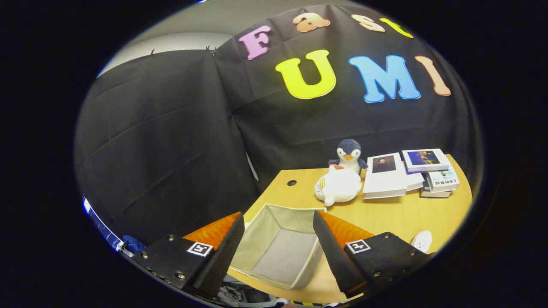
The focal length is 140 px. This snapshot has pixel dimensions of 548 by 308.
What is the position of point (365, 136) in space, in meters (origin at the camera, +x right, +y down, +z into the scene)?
(0.488, -0.148, 0.663)

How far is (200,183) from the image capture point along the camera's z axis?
0.761 metres

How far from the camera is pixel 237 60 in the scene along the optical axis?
28.95 inches

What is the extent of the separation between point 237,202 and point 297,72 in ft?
3.543

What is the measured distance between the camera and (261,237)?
14.67 inches

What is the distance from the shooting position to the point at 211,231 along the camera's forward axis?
95mm

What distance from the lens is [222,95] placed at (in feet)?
2.868

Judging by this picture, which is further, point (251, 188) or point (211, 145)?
point (251, 188)

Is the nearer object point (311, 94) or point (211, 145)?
point (311, 94)

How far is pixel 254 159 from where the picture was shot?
43.25 inches

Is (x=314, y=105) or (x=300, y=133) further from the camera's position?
(x=300, y=133)

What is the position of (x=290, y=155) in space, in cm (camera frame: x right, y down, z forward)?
(8.5, -2.8, 95.1)

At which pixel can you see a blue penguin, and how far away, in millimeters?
(349, 155), 528 millimeters

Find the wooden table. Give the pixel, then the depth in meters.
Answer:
(385, 218), 0.333 meters

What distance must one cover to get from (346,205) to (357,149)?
0.269m

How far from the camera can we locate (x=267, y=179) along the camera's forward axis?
115.4 cm

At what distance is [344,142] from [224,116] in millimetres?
796

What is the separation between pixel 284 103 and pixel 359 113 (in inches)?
17.40

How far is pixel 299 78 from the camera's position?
26.13 inches
